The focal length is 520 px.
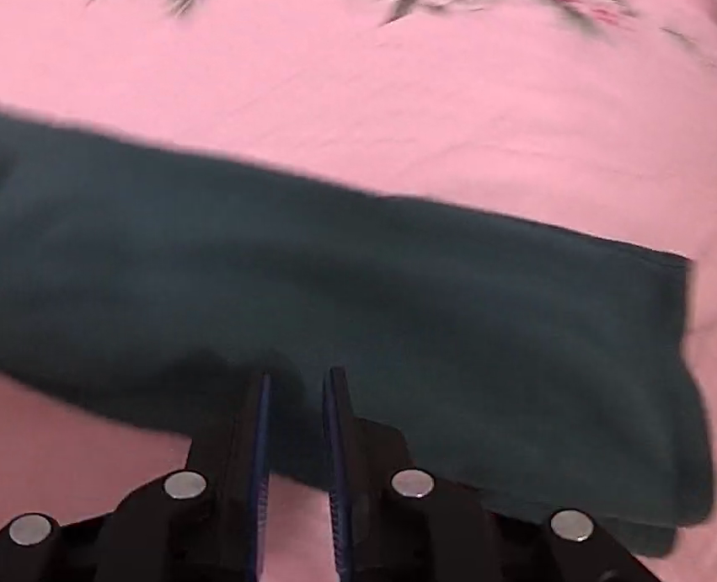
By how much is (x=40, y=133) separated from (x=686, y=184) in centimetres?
33.1

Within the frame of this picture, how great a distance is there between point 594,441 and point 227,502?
0.11 metres

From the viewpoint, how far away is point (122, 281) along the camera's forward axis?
173mm

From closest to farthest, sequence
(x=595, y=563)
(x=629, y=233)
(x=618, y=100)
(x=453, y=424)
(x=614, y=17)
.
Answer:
(x=595, y=563) < (x=453, y=424) < (x=629, y=233) < (x=618, y=100) < (x=614, y=17)

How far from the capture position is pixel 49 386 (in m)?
0.17

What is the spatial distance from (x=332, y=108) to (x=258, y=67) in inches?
2.30

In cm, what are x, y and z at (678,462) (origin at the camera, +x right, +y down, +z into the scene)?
(10.2, 5.5, 13.5)

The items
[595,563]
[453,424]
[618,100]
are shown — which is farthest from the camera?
[618,100]

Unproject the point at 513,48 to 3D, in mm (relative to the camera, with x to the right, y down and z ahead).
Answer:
(91, -135, 262)

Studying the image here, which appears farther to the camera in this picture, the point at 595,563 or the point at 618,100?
the point at 618,100

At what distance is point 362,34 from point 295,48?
4.0 cm

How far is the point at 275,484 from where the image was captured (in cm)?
15.2

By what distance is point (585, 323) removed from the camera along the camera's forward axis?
0.525ft

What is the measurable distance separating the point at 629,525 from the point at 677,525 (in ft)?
0.07

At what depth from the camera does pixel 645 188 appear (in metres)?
0.22

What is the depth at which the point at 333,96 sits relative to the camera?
0.804 feet

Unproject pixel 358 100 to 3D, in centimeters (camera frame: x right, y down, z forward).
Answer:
(0.1, -9.3, 24.2)

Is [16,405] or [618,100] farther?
[618,100]

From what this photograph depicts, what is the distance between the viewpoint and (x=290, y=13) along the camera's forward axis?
28.6 cm

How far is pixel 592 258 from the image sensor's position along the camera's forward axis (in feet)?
0.56

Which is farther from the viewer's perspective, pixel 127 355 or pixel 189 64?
pixel 189 64

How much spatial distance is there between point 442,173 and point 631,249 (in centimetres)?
8.7

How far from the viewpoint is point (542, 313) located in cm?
15.8
